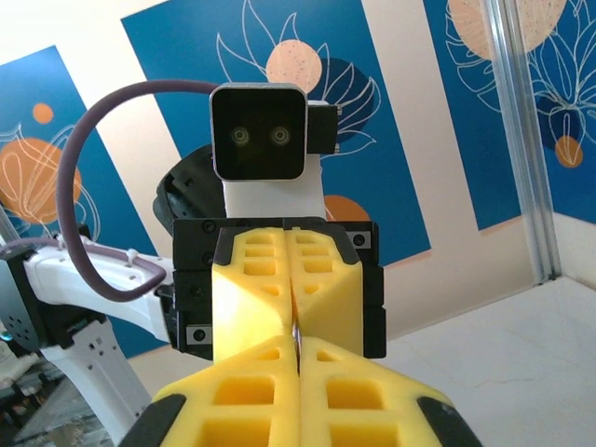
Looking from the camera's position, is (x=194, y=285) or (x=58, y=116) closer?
(x=194, y=285)

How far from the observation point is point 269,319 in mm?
94

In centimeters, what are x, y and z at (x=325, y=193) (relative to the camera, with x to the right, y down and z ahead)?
(5.8, -6.0, 73.1)

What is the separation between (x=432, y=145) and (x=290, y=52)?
1.076 ft

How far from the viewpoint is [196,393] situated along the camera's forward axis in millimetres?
64

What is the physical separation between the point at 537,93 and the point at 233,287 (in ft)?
2.53

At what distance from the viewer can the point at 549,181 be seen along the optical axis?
71.8cm

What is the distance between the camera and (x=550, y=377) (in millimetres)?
540

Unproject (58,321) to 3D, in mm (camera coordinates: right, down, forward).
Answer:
(-259, 107, 394)

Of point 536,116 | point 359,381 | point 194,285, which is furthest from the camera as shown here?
point 536,116

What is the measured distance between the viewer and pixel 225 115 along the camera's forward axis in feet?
0.53

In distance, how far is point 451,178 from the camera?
0.74 metres

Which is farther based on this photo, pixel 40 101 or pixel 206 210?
pixel 40 101

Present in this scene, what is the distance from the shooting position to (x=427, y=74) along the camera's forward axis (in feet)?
2.26

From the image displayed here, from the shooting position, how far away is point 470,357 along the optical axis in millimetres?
632

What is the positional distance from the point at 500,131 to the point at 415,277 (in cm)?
34.3

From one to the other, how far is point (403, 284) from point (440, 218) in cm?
16.2

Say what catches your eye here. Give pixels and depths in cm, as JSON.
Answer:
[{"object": "key", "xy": [296, 332], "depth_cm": 9.1}]
